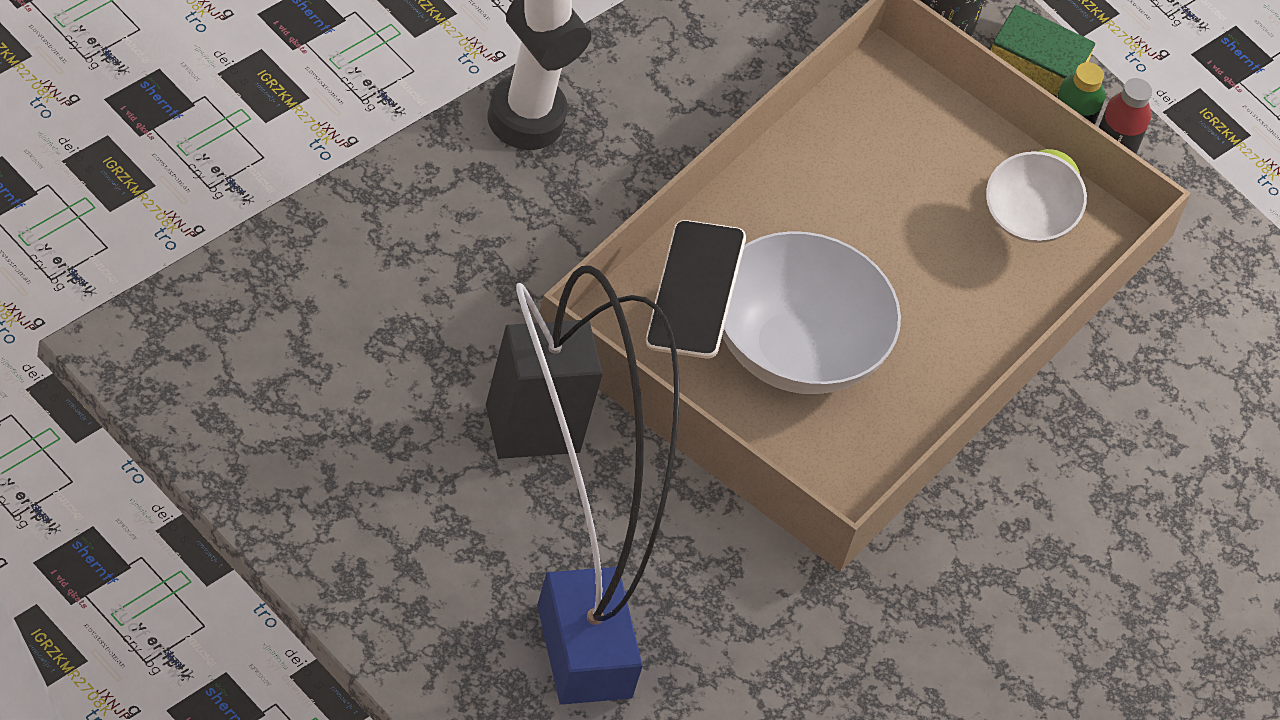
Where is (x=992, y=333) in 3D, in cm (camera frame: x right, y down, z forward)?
(36.6, -2.7, 506.1)

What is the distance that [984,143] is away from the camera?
17.096ft

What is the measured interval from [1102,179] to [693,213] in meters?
0.45

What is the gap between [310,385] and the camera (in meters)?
4.88

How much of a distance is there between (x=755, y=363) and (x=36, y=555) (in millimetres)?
1194

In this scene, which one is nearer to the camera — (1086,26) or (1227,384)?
(1227,384)

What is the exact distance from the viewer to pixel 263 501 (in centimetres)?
478.4

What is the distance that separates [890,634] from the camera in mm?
4821

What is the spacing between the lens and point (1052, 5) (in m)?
6.52

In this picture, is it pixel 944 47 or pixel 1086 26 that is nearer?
pixel 944 47

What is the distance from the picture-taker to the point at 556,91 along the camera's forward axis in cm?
510.9

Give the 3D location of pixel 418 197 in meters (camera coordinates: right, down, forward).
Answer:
(-0.229, -0.168, 5.039)

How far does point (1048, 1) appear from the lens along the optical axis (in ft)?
21.40

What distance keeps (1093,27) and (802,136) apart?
1.42 metres

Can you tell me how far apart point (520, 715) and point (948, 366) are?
642 millimetres

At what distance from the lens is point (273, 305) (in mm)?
4926

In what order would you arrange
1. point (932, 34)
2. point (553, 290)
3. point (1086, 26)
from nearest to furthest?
point (553, 290), point (932, 34), point (1086, 26)
